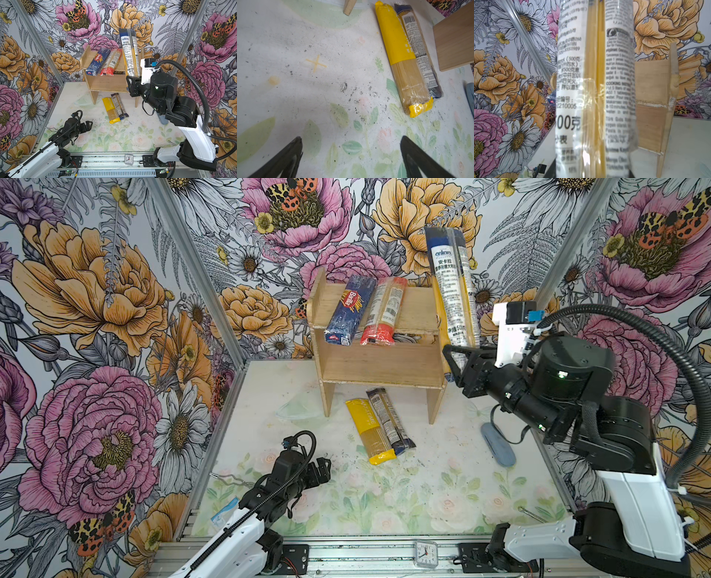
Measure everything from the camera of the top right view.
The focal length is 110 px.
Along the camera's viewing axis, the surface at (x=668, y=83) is 25.7 cm out.
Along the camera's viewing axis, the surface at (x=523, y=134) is 74.4 cm out.
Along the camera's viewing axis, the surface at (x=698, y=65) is 50.3 cm out.
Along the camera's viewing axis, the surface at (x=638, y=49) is 56.1 cm out.
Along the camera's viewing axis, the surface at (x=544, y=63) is 86.2 cm out.
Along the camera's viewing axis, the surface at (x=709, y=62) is 48.5 cm out.
